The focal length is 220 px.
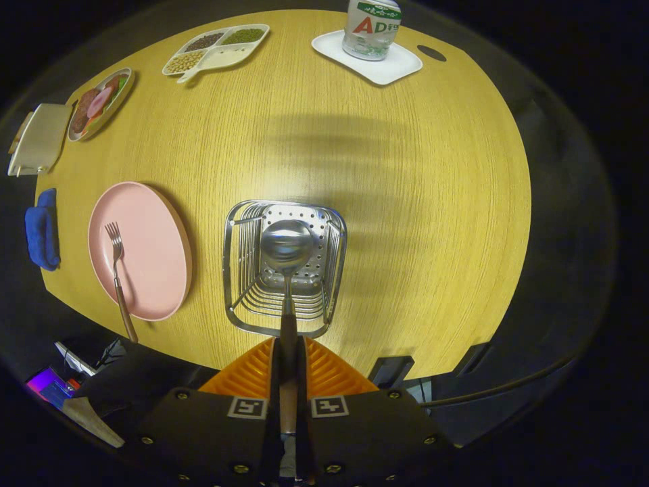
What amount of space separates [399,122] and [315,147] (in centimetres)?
11.0

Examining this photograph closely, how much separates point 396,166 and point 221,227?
21.0 cm

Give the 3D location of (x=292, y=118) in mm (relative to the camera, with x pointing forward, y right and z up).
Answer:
(203, -30, 161)

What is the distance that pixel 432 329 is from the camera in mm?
253

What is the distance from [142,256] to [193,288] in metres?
0.095

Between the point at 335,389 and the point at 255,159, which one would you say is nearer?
the point at 335,389

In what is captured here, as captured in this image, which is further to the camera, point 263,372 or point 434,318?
point 434,318

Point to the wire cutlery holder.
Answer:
(306, 283)

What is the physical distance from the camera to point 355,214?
0.733ft

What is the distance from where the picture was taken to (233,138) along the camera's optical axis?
0.674 feet

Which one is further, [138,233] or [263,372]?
[138,233]

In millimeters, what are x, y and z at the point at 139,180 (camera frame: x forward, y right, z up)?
(206, -249, 103)

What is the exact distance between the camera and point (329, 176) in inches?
8.51

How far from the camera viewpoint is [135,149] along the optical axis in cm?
19.5

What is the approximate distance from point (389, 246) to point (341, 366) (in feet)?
0.531

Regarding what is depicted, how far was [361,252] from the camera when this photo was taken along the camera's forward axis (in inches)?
9.07

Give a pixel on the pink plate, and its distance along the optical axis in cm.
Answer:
(140, 251), 21.8 cm

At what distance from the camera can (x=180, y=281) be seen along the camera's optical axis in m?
0.222

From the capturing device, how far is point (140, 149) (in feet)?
0.645
